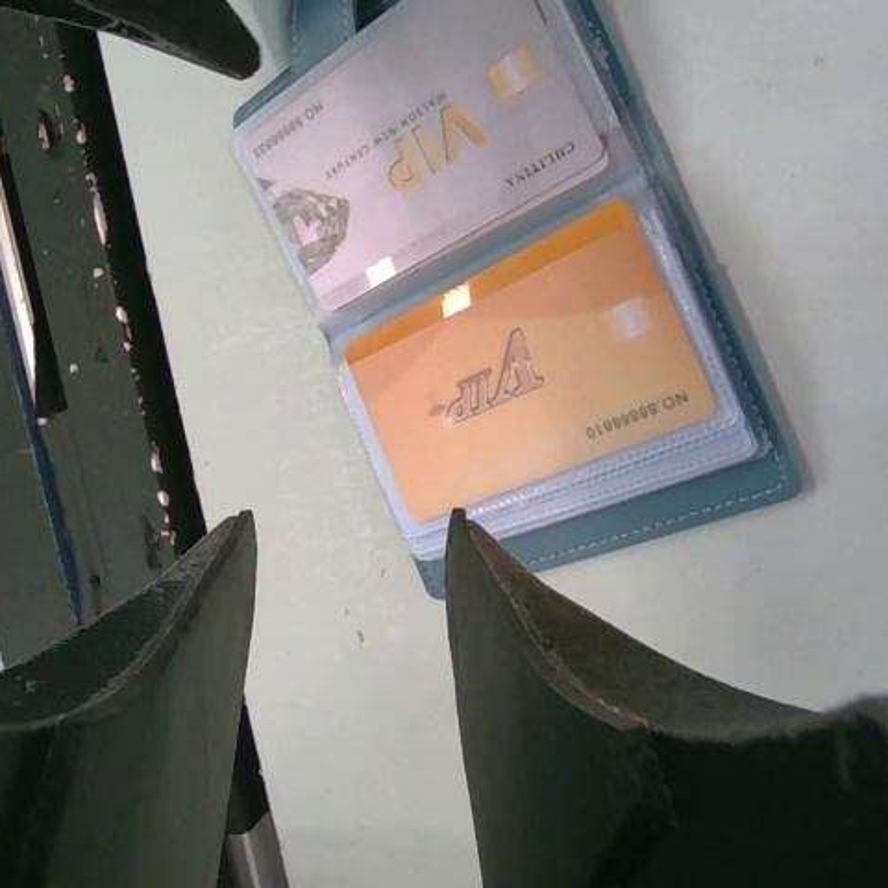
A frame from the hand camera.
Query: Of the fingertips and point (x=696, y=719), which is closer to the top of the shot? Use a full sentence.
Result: The fingertips are closer to the top edge than point (x=696, y=719).
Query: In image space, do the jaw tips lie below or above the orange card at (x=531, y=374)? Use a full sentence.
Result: The jaw tips appear below the orange card at (x=531, y=374) in the picture.
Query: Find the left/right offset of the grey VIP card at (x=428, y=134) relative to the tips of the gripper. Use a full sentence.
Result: Centering the tool tip on the grey VIP card at (x=428, y=134) calls for a sideways translation of 0.020 m right.
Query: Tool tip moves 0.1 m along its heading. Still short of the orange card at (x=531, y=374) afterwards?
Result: Nope.
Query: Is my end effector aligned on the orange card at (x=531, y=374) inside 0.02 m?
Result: Nope.
